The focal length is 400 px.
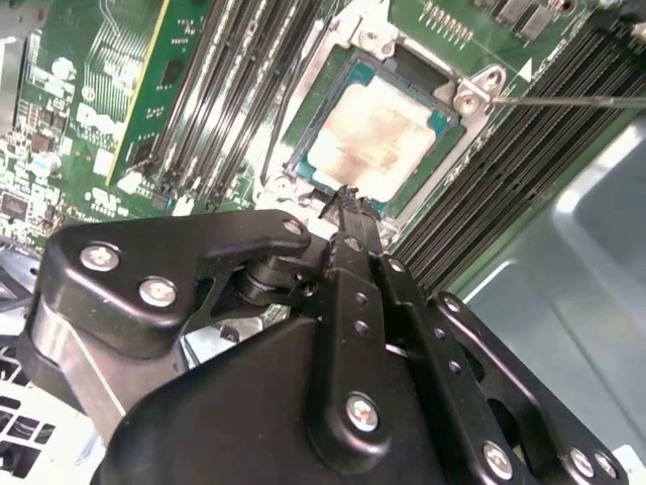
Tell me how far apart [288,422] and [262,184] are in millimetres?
131

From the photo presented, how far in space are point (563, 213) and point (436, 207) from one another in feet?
0.190

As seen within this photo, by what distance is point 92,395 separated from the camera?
6.3cm

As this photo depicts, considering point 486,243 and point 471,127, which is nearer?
point 471,127

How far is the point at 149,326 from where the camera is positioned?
6.4cm

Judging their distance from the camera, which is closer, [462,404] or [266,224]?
[462,404]

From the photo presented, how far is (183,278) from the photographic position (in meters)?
0.076

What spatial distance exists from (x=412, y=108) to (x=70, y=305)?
137 mm

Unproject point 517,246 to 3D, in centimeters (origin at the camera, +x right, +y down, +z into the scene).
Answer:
(9.7, 0.3, 19.8)

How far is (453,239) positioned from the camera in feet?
0.654

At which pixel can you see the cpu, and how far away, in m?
(380, 127), 0.161 m

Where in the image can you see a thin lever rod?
(565, 101)

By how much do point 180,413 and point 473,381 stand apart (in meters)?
0.060

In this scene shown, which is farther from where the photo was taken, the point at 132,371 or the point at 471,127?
the point at 471,127

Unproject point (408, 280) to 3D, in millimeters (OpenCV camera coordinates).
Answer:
(27, 12, 125)

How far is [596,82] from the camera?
157 millimetres

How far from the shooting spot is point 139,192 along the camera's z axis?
0.617ft

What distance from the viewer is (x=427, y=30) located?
0.486 ft

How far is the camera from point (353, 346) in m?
0.076
